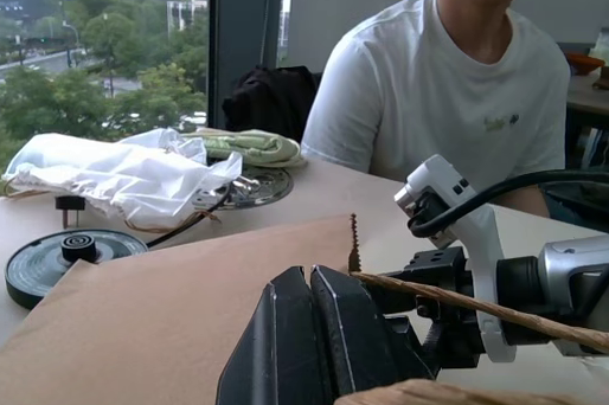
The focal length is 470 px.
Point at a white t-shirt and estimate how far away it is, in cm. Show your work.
Pixel: (450, 84)
Endpoints: (329, 59), (564, 127)
Span in the image = sqrt((564 - 329)**2 + (127 - 59)**2) = 245 px
Real span ~ 42.1 cm
Distance = focal length * real span / span in the image = 470 * 42.1 / 245 = 80.8 cm
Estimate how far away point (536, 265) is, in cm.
23.1
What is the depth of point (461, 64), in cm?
73.3
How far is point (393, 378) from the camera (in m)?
0.064
